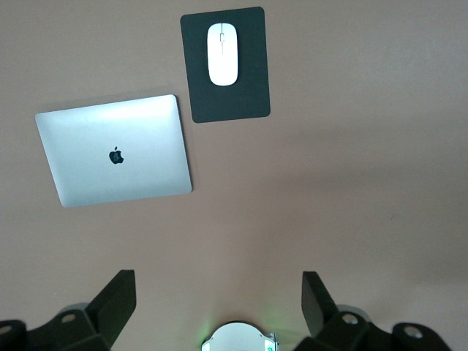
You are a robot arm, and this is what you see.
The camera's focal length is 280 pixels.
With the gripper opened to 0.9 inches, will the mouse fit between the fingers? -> no
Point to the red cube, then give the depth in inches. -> no red cube visible
